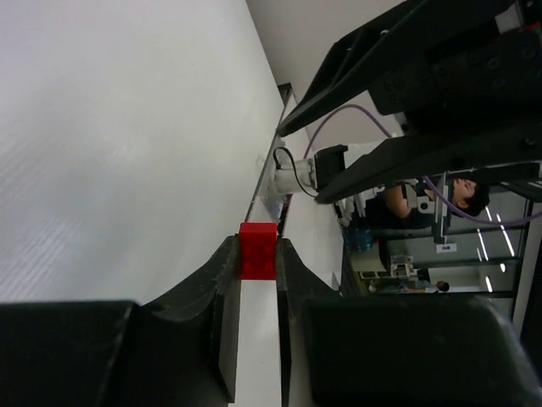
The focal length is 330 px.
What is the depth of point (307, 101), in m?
0.19
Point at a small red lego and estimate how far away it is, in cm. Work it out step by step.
Pixel: (257, 250)
Endpoints: (258, 223), (258, 280)
Apparent span = 280 - 223 = 57 px
Real span: about 2.4 cm
Distance from the camera = focal length * real span / apparent span = 330 * 2.4 / 57 = 13.9 cm
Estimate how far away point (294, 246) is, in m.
0.75
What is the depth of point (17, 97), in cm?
24.2
